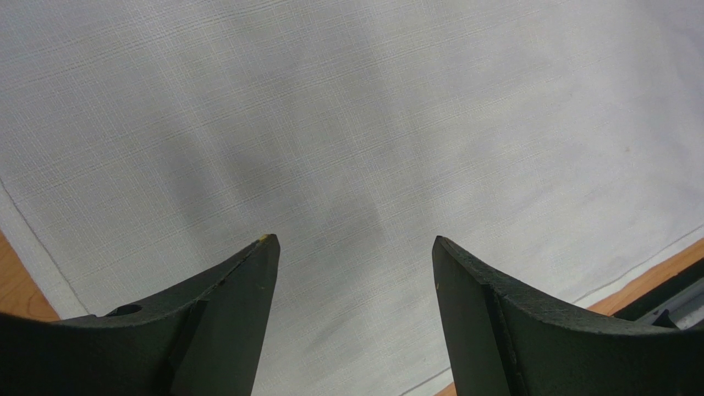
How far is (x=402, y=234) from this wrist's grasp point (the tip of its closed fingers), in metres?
0.049

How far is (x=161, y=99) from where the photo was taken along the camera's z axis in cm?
15.0

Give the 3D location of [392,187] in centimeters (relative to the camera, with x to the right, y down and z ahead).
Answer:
(1.8, -0.7, 18.6)

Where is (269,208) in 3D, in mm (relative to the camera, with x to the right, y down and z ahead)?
(-42, 3, 170)

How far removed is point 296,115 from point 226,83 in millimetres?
33

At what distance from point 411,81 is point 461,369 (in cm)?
13.3

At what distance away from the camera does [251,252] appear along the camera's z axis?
12.1cm

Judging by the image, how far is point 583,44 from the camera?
0.207m

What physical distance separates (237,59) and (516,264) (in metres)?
0.190

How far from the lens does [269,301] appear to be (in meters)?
0.134

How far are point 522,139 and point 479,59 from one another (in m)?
0.053

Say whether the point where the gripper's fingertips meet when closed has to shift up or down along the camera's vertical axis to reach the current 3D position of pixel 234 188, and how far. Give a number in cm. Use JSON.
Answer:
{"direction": "up", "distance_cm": 2.5}

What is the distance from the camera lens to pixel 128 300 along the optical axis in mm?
158

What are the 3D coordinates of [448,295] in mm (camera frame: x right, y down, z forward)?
(32, 32, 124)

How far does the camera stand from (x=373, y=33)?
17.1 cm

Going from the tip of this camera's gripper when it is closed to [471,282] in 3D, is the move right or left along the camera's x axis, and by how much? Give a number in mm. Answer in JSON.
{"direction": "right", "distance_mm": 33}

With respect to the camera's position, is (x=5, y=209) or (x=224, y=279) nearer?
(x=224, y=279)

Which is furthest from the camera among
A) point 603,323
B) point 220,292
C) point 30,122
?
point 30,122

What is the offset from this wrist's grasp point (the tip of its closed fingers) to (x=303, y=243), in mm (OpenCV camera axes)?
(-26, 2, 28)

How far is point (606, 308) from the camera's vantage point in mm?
246

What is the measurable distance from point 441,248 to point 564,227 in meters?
0.132

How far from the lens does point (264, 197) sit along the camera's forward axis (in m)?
0.168

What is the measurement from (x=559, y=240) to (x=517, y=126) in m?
0.079

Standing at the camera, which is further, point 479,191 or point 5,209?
point 479,191

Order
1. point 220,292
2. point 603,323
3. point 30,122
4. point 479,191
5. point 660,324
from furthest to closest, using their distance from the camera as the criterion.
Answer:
point 660,324, point 479,191, point 30,122, point 220,292, point 603,323

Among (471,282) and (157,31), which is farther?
(157,31)

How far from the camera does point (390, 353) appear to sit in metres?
0.201
